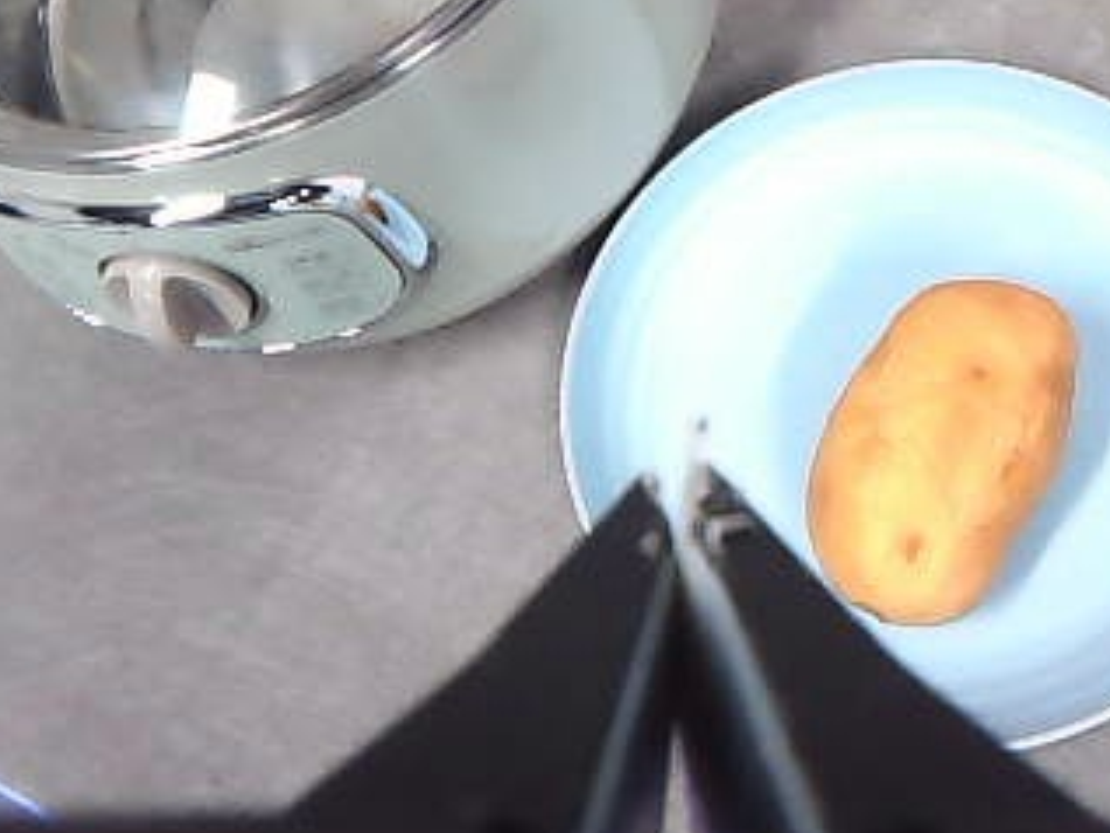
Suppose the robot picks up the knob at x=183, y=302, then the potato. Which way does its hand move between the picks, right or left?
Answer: Right.
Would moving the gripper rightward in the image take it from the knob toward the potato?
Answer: Yes.
